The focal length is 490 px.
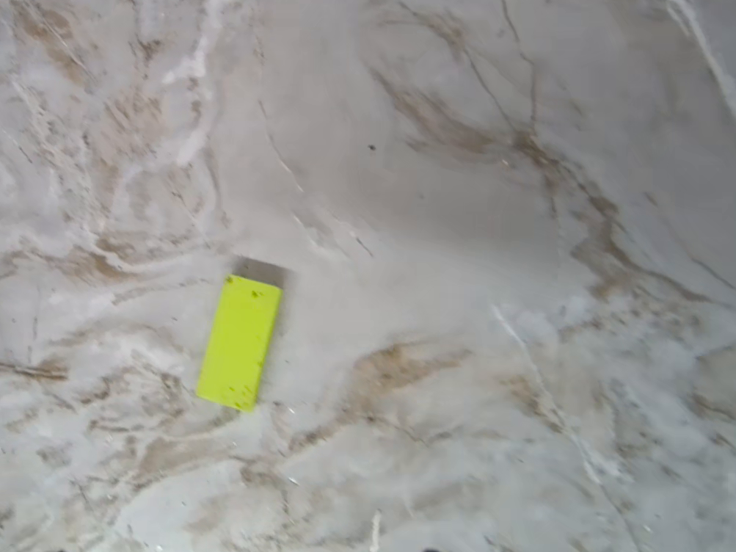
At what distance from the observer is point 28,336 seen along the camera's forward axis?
24.0 cm

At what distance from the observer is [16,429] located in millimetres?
233

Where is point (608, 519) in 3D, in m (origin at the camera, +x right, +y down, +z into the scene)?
(0.105, 0.105, 0.257)

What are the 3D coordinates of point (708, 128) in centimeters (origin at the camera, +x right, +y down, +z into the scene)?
(15.3, -6.4, 28.5)

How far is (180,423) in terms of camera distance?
242mm

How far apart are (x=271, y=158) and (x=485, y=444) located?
6.76 inches

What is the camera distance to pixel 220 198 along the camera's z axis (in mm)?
260

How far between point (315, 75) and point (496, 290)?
0.460 feet

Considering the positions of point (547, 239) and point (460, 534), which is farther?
point (547, 239)

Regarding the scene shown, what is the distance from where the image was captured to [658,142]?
283 mm

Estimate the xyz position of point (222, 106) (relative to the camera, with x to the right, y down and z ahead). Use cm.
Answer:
(-8.1, -8.8, 26.7)

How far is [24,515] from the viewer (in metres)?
0.227

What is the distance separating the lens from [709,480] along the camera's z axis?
0.263 metres

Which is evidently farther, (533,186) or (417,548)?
(533,186)

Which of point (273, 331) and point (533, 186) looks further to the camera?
point (533, 186)

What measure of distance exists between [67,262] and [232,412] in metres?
0.123

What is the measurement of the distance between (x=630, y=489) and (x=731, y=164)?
0.149m

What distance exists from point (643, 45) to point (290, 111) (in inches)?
6.82

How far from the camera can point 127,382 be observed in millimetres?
242

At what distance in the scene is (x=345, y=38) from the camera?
277mm

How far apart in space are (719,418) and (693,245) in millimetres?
74
